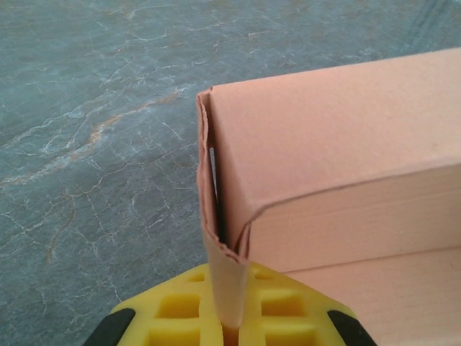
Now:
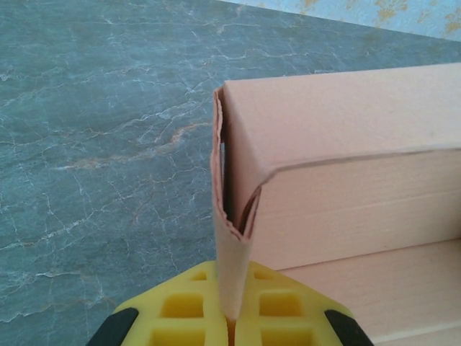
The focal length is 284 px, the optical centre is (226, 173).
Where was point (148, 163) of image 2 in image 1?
[61, 175]
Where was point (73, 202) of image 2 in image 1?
out of view
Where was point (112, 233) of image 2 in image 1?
[15, 285]
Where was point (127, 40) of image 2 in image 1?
[12, 43]
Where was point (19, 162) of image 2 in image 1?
out of view
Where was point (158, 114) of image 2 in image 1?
[66, 115]
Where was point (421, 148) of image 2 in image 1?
moved
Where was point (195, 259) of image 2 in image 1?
[152, 283]
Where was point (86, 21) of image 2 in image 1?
out of view
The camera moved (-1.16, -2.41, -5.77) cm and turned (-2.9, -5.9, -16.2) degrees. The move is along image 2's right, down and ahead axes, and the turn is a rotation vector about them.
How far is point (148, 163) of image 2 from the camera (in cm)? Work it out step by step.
In image 1: (61, 175)
Lens distortion: small
With the camera's turn undone = (61, 175) rotated by (2.9, 5.9, 16.2) degrees = (105, 121)
Shift in x = 105 - 148 = -43 px
Pixels from centre = 105 - 226 = -121 px
Depth = (focal length * move right - pixels from centre * move ahead) / shift = (284 * (-1.16) - (-121) * (-5.77)) / (-43) = (-329.44 - 698.17) / (-43) = -1027.61 / (-43) = 23.9 cm
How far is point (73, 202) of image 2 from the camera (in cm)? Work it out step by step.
In image 1: out of view, so can't triangulate
Depth: about 20.0 cm
